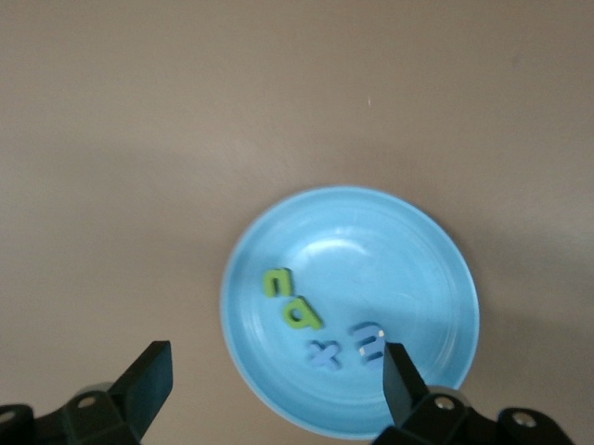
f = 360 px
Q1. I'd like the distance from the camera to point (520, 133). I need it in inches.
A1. Depth: 10.7 inches.

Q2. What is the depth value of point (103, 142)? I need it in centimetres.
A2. The camera is 34.4 centimetres from point (103, 142).

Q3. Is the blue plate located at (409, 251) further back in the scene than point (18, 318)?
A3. No.

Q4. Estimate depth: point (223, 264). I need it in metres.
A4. Its depth is about 0.326 metres.

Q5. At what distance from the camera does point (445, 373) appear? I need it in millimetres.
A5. About 279 millimetres from the camera.

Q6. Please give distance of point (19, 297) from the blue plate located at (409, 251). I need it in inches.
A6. Roughly 15.5 inches.

